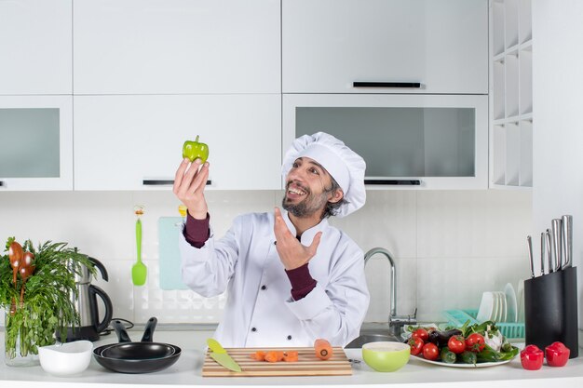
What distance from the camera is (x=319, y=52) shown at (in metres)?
2.90

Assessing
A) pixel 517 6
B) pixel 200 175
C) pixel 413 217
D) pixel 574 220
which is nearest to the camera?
pixel 200 175

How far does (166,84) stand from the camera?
288 centimetres

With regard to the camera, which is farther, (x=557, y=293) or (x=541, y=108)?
(x=541, y=108)

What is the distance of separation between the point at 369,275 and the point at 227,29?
1.23m

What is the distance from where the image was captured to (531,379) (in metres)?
1.82

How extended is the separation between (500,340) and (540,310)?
8.1 inches

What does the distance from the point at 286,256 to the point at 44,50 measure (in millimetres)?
1456

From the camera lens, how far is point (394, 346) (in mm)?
1918

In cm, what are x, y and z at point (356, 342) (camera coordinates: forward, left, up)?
(317, -27, -62)

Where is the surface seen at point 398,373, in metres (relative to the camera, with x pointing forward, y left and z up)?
(1.87, -0.26, -0.44)

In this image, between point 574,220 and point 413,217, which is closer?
point 574,220

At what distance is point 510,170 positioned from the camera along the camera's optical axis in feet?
9.37

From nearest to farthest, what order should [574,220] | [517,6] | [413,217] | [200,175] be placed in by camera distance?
[200,175]
[574,220]
[517,6]
[413,217]

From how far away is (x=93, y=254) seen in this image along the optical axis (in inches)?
130

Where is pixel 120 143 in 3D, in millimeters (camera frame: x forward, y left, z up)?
(2879, 641, 189)

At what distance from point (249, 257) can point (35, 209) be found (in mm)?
1258

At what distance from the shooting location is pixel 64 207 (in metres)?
3.30

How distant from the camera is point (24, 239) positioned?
3.27 meters

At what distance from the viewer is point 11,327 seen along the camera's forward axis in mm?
1921

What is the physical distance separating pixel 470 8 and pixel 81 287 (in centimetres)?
187

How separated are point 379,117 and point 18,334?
1.60 m

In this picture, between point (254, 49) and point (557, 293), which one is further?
point (254, 49)
